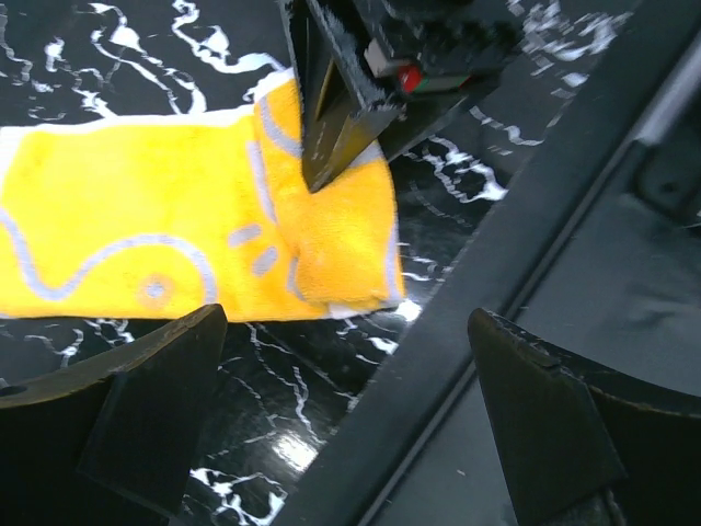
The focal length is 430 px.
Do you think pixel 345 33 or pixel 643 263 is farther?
pixel 643 263

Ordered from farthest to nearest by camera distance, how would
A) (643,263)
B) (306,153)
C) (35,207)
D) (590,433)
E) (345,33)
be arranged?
1. (35,207)
2. (643,263)
3. (306,153)
4. (345,33)
5. (590,433)

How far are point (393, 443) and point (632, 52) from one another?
10.37 inches

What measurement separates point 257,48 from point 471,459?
10.56 inches

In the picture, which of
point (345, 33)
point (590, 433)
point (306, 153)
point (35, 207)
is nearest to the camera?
point (590, 433)

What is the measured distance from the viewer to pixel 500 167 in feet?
0.795

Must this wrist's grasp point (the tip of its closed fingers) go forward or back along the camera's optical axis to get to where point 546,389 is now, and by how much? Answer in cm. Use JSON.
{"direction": "back", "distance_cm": 5.6}

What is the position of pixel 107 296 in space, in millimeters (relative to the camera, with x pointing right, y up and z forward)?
(-136, -16, 235)

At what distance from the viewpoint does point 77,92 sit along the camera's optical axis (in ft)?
0.883

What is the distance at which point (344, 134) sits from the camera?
0.529 ft

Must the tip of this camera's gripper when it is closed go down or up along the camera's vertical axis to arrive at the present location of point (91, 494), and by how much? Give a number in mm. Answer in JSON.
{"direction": "down", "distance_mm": 22}

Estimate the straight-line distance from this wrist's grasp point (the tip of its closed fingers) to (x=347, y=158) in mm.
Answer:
73

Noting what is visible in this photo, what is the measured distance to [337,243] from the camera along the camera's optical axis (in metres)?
0.202

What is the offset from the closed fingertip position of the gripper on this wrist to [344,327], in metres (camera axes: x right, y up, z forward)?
(-0.002, -0.014, 0.086)

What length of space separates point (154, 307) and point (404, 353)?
139 mm

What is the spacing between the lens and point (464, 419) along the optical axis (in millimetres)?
221

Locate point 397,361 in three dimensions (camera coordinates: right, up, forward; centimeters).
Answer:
(2.4, -5.1, 23.2)

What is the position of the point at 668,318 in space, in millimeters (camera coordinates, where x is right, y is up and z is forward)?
(165, -27, 220)

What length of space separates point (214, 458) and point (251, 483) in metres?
0.024

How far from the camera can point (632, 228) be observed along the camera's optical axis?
230mm

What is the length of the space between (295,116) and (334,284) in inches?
3.31

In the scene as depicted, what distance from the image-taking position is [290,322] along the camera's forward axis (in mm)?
237

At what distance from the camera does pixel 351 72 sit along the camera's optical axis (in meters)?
0.143

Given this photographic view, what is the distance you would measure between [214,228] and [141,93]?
0.346 feet

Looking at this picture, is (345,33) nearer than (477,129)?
Yes

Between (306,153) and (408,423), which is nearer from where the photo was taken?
(306,153)

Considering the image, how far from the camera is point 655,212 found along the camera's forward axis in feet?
0.753
